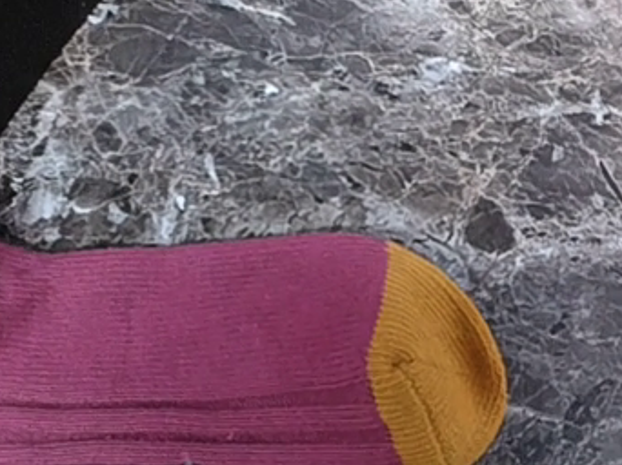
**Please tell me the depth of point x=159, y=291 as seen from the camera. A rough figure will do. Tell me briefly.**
Point x=159, y=291 sits 17 centimeters from the camera.

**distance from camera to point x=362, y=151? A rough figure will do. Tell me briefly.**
Relative to the camera, point x=362, y=151 sits at a depth of 19 centimeters.

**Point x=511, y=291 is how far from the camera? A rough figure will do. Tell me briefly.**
The z-distance from the camera to point x=511, y=291 is 18 centimeters.

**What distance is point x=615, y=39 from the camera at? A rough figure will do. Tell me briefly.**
Point x=615, y=39 is at a depth of 21 centimeters.

